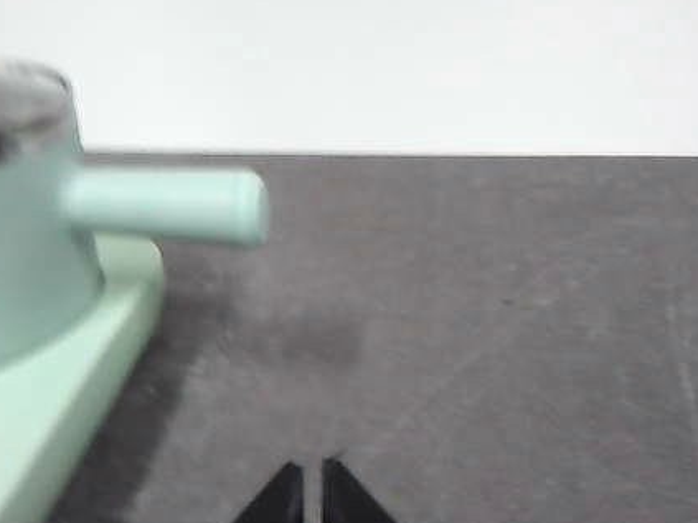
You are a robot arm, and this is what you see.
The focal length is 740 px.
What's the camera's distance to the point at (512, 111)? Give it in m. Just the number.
0.709
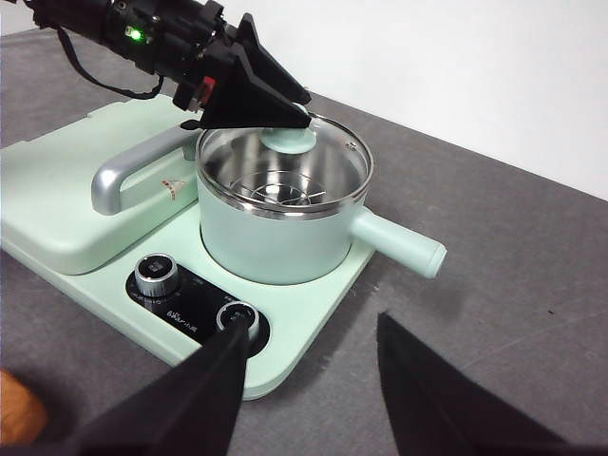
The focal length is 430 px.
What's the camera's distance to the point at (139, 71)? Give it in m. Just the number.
0.778
